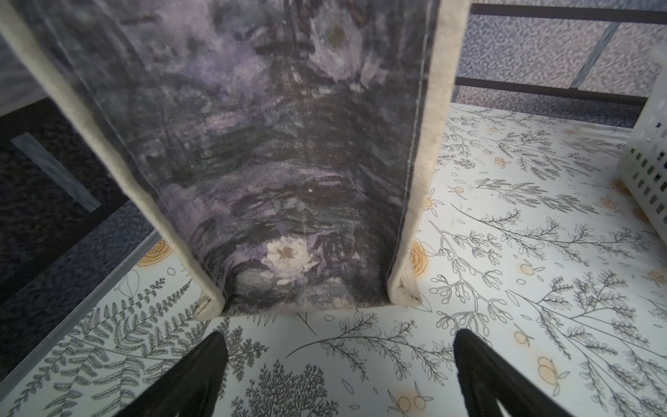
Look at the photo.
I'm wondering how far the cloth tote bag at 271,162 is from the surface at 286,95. 3.5cm.
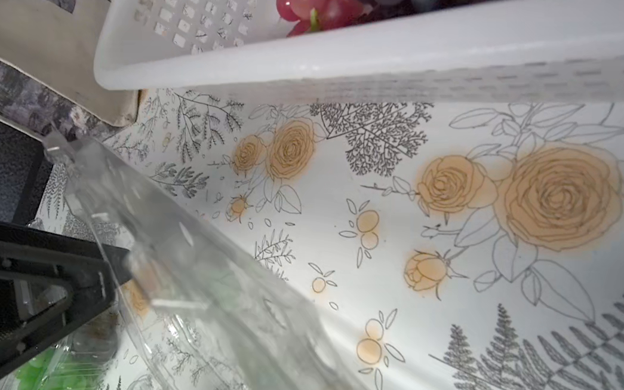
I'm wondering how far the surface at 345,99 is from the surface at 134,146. 26.6cm.
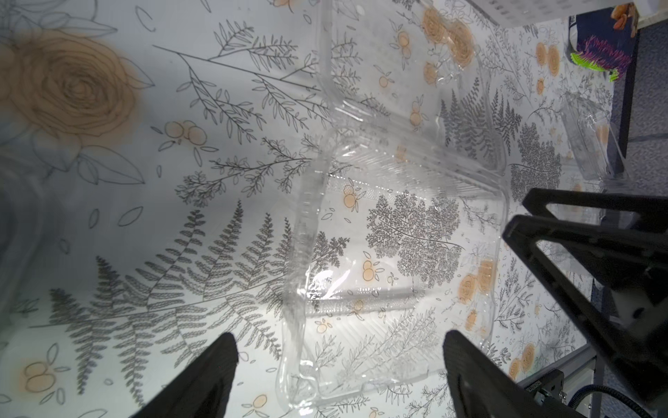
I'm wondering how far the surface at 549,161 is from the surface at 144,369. 49.4cm.
